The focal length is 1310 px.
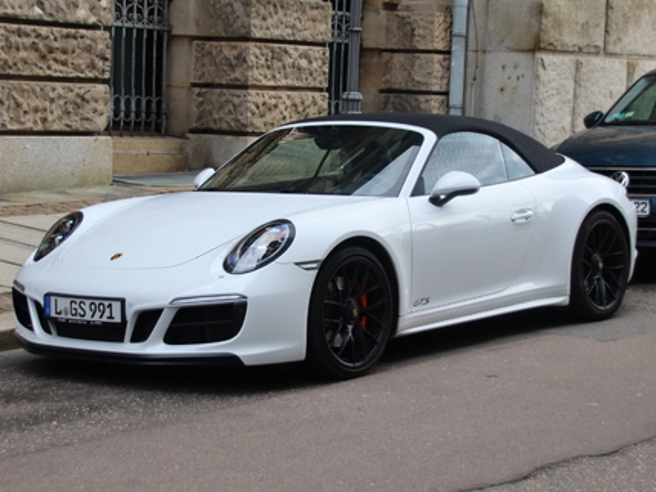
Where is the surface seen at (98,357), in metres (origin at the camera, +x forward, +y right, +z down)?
(6.06, -1.06, 0.52)

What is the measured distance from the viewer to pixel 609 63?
59.5 ft

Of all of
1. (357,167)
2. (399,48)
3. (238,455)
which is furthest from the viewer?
(399,48)

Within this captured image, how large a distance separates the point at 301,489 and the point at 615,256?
13.6 ft

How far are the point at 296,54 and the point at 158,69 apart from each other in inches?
63.3

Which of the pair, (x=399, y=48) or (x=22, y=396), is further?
(x=399, y=48)

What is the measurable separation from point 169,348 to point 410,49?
40.5 ft

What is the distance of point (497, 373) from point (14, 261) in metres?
3.90

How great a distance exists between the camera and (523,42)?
17.3 meters

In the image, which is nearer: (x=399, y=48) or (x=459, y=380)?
(x=459, y=380)

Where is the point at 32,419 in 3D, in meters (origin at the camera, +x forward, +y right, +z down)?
(5.60, -1.26, 0.74)

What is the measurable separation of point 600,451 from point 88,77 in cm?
865

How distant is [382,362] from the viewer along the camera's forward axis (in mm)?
6886

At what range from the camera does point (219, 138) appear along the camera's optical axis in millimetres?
14936

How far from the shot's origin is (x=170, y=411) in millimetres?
5744

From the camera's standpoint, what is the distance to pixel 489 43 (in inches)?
696

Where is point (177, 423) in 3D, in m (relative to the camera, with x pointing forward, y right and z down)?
(5.53, -0.64, 0.75)

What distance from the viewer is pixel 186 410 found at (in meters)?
5.78

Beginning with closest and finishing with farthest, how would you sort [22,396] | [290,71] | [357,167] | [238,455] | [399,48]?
1. [238,455]
2. [22,396]
3. [357,167]
4. [290,71]
5. [399,48]

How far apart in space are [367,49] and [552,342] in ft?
36.4

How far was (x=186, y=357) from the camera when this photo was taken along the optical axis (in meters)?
5.93

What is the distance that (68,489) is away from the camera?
4618 millimetres

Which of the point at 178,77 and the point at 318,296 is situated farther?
the point at 178,77
